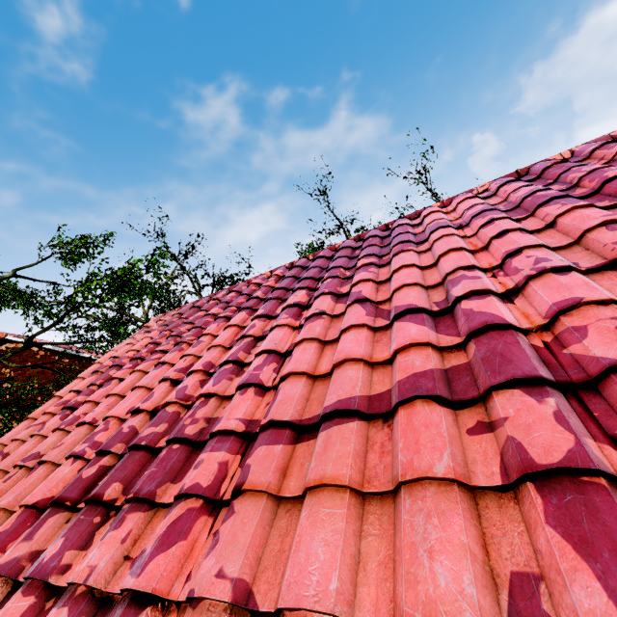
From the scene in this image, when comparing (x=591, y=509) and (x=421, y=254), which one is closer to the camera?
(x=591, y=509)

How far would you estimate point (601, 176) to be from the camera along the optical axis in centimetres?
311

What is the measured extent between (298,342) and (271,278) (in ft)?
9.98

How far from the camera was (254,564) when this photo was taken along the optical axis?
1.47 metres

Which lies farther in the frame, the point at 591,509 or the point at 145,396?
the point at 145,396

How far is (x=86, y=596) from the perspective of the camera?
1708 mm

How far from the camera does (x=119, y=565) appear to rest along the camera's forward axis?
6.00 feet

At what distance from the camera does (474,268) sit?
279 cm

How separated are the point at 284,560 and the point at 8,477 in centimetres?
392

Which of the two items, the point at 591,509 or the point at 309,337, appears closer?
the point at 591,509

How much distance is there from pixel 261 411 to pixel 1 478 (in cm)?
374

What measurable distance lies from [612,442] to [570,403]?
232mm

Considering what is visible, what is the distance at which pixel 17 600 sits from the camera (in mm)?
1875

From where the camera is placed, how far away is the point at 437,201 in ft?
58.1

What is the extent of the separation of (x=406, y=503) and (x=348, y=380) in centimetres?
93

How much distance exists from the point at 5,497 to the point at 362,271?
4.42m

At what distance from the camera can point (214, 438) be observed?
2.38 m

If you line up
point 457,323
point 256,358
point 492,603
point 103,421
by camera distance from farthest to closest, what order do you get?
1. point 103,421
2. point 256,358
3. point 457,323
4. point 492,603

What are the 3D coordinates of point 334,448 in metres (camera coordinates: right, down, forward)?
(0.14, 0.79, 1.74)

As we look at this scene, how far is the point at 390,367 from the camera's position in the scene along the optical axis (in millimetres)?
2271

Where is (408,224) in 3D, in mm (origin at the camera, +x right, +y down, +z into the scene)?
(1608, -1360, 4973)

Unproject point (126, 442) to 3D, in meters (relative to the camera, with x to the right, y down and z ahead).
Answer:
(-1.80, 1.32, 3.05)

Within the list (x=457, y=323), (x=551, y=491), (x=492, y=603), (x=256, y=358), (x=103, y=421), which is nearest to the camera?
(x=492, y=603)
